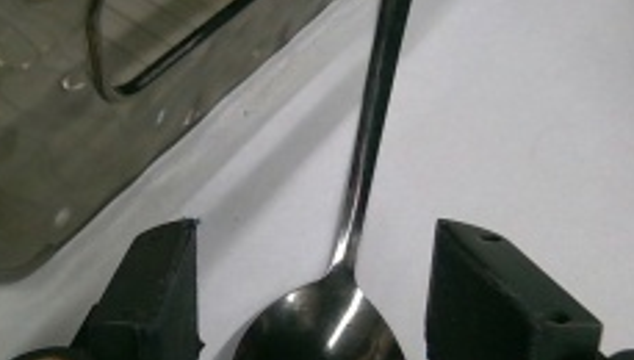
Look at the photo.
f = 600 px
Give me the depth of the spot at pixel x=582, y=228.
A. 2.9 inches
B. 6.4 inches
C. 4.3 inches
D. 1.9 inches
B. 6.4 inches
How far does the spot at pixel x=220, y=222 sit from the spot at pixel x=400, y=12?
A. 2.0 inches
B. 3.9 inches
B. 3.9 inches
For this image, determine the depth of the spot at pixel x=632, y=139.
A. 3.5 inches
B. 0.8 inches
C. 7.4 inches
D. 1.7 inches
C. 7.4 inches
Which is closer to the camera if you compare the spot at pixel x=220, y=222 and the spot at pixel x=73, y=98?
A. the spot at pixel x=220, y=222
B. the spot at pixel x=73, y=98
B. the spot at pixel x=73, y=98
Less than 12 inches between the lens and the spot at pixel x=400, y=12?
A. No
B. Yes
B. Yes
